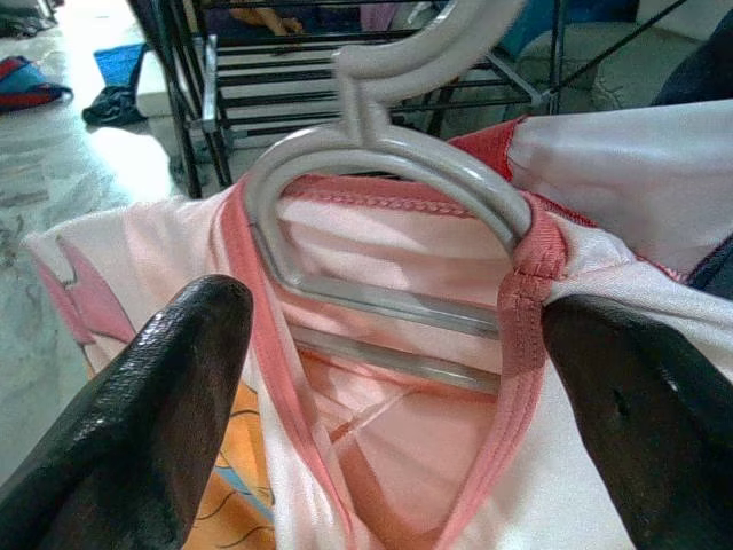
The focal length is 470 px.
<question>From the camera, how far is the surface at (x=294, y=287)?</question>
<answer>around 0.152m</answer>
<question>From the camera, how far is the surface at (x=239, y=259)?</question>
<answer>around 0.147m</answer>
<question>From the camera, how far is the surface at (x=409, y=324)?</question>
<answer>around 0.158m</answer>
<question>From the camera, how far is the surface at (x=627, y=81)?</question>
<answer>around 0.607m</answer>
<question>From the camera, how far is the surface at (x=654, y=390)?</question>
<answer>around 0.064m</answer>
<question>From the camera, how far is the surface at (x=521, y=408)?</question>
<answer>around 0.115m</answer>
